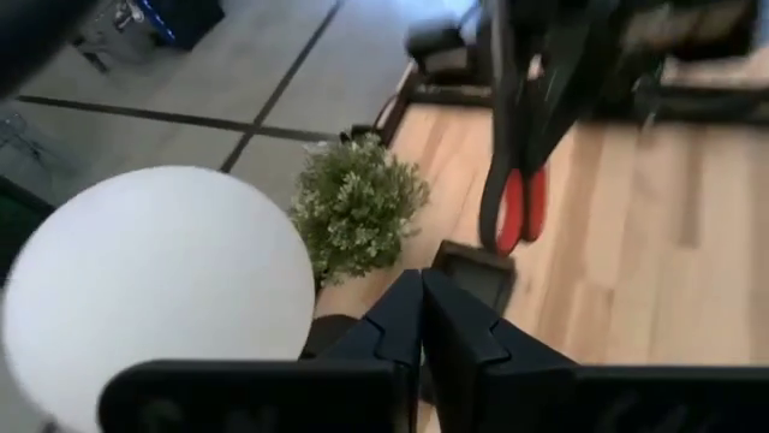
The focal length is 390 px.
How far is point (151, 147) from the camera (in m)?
2.460
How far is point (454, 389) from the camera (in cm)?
7.3
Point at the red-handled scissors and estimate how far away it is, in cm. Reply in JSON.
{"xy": [516, 181], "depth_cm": 19.8}
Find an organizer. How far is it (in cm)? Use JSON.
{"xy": [475, 271], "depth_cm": 55.8}
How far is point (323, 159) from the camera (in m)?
0.468
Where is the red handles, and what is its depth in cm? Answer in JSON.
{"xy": [519, 208], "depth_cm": 20.3}
